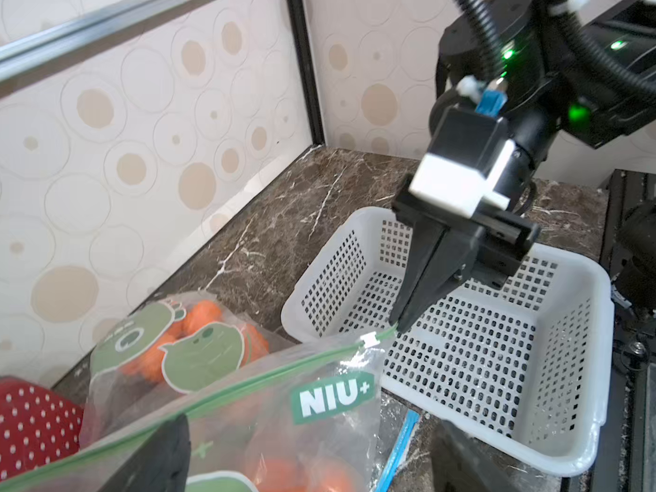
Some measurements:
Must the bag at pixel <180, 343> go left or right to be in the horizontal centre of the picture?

Right.

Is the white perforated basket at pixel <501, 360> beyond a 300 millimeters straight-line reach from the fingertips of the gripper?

Yes.

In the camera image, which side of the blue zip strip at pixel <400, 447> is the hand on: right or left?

Left.

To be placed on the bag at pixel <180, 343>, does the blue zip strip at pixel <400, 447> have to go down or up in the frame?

Up.

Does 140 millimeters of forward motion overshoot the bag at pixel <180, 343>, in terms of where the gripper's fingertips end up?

No.

